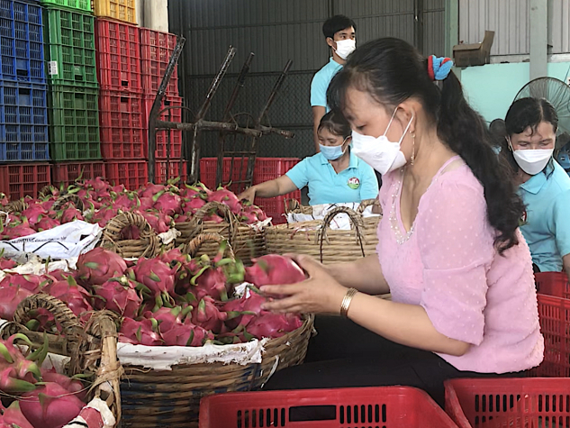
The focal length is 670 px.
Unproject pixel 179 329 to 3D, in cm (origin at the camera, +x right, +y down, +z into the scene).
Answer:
(-22, 24, 140)

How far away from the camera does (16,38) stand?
13.5 feet

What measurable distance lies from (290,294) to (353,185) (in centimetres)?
206

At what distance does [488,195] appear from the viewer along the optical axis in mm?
1347

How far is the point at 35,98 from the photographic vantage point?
14.1 feet

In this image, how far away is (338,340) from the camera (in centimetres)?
189

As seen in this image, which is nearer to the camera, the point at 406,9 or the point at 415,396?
the point at 415,396

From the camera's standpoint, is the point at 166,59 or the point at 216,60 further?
the point at 216,60

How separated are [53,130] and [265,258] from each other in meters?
3.44

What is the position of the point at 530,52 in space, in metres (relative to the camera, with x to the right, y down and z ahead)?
(2.87, -1.88, 7.83)

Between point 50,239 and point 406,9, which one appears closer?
point 50,239

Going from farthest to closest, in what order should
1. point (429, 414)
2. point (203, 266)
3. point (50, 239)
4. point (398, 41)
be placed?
point (50, 239) → point (203, 266) → point (398, 41) → point (429, 414)

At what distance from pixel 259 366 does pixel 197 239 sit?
1.99 feet

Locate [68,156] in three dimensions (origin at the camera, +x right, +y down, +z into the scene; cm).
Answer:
(-149, -40, 463)

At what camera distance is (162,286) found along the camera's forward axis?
1.63 m

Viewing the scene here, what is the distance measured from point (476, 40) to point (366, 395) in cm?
791

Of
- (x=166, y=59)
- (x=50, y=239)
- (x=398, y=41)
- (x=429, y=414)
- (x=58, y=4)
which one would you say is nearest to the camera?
(x=429, y=414)

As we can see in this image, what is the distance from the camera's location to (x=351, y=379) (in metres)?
1.52

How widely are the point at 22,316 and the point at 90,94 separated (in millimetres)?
3708

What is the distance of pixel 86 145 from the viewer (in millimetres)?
4772

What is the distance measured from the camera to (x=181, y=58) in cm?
947

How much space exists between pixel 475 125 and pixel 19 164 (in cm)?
338

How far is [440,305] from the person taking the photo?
132cm
